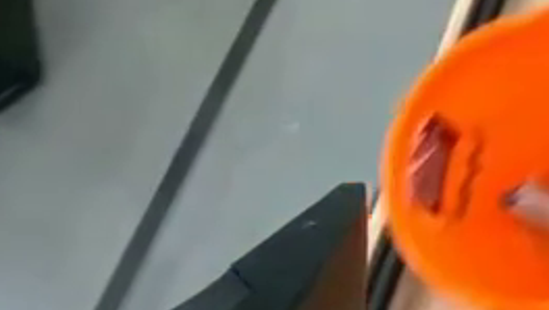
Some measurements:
What's the depth of the orange pail at [541, 161] in this frame?
Options: 4.5 meters | 2.1 meters | 1.0 meters | 0.4 meters
=> 0.4 meters
What's the distance to the spot at [319, 67] from the camera position?
Options: 2.6 meters | 4.0 meters | 1.7 meters
=> 1.7 meters
Please tell me the depth of the spot at [92, 36] as seen from the camera.
Options: 2.3 meters | 1.2 meters | 0.6 meters
=> 2.3 meters
Depth comparison between the spot at [198, 55] and the spot at [348, 163]: which is farther?
Options: the spot at [198, 55] | the spot at [348, 163]
=> the spot at [198, 55]
closest to cam between the spot at [9, 119] and the spot at [342, 227]?
Options: the spot at [9, 119] | the spot at [342, 227]
=> the spot at [342, 227]
What depth would a depth sensor at the camera report for the spot at [165, 279]?
Options: 1.8 meters | 0.9 meters | 3.6 meters | 7.2 meters
=> 1.8 meters
Taking depth into account, what's the distance between the spot at [9, 119] and the orange pail at [541, 161]?
Options: 5.8 meters | 3.6 meters | 1.3 meters | 2.2 meters
=> 2.2 meters
